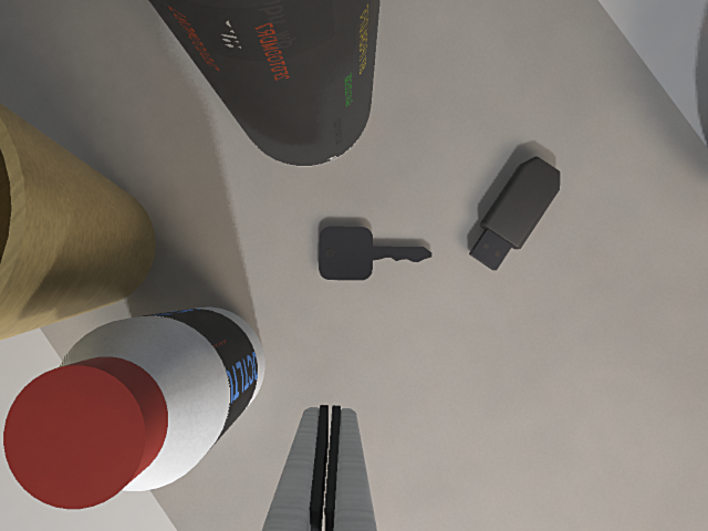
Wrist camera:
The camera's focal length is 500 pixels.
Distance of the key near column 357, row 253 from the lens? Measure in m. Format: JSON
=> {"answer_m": 0.199}
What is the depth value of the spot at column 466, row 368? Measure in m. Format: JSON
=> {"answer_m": 0.200}
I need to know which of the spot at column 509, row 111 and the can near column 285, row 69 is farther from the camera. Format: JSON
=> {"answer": "spot at column 509, row 111"}
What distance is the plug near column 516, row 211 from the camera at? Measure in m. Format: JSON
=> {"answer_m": 0.195}
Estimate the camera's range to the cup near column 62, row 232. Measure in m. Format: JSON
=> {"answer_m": 0.124}
